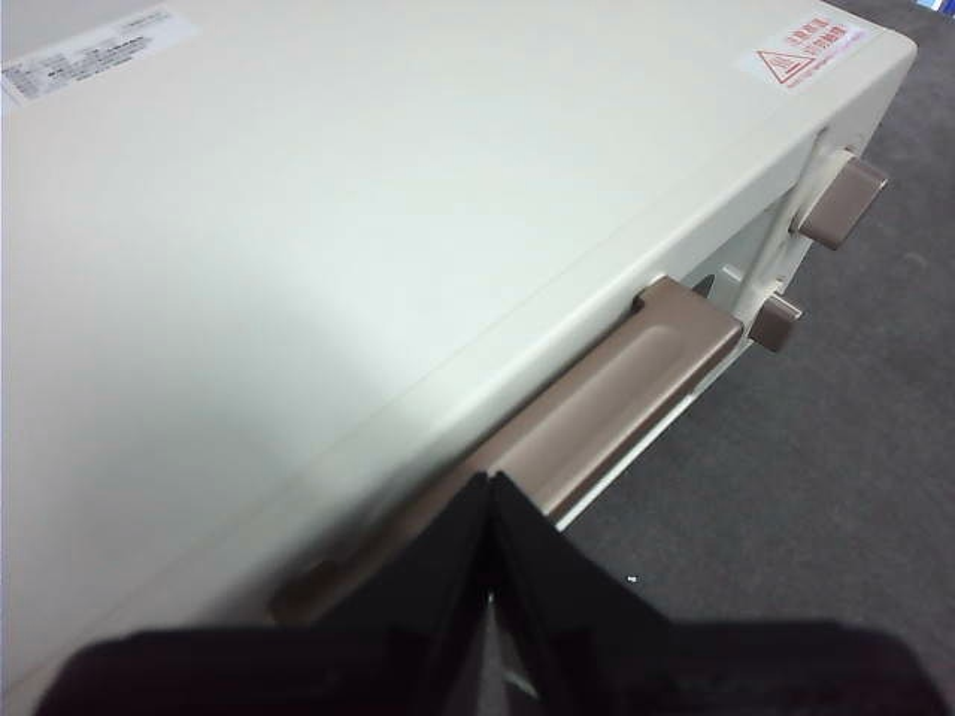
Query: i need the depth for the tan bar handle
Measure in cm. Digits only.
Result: 16.0
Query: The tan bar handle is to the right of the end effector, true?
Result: yes
